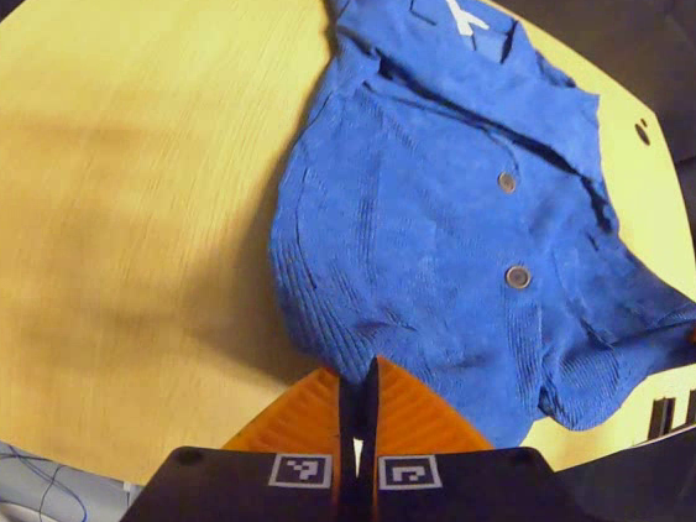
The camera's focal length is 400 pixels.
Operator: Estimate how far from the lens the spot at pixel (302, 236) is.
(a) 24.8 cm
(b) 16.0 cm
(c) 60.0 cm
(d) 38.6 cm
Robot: a
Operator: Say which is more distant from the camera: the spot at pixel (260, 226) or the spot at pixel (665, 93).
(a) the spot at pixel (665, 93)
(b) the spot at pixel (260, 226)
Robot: a
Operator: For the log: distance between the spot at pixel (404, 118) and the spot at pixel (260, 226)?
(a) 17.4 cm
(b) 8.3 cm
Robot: a
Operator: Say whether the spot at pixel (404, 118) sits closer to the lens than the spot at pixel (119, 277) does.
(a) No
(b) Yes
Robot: a
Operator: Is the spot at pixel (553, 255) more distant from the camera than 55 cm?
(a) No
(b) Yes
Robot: a
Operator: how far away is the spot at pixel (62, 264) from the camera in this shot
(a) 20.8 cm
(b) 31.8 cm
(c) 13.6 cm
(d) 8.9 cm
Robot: a
